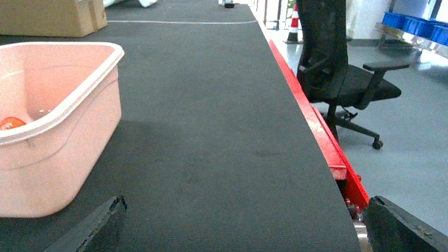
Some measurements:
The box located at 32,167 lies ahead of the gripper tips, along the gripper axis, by 7.1 in.
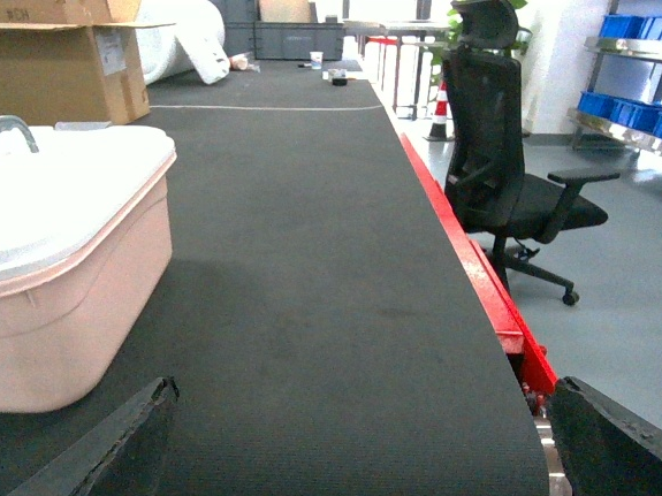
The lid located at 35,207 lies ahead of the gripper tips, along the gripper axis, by 9.4 in.
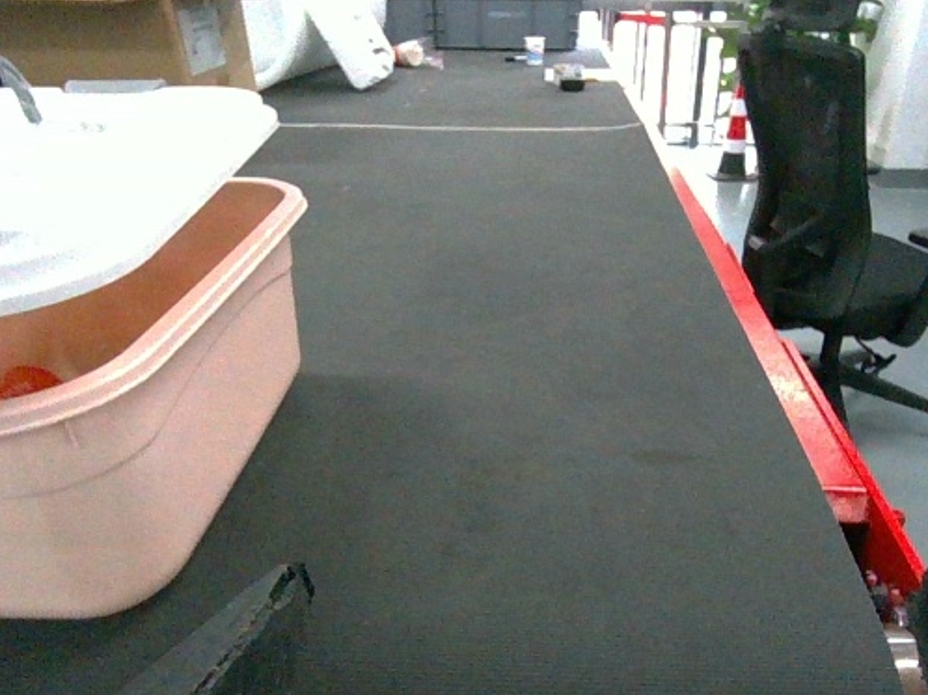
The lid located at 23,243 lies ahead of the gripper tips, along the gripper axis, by 8.0 in.
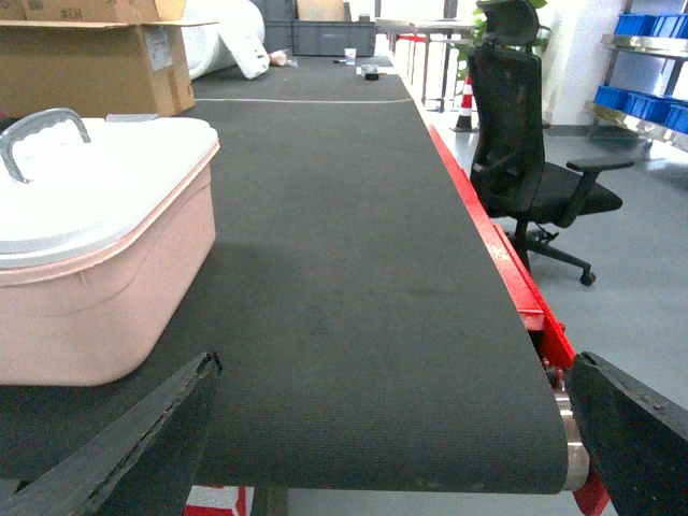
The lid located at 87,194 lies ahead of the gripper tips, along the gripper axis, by 9.4 in.
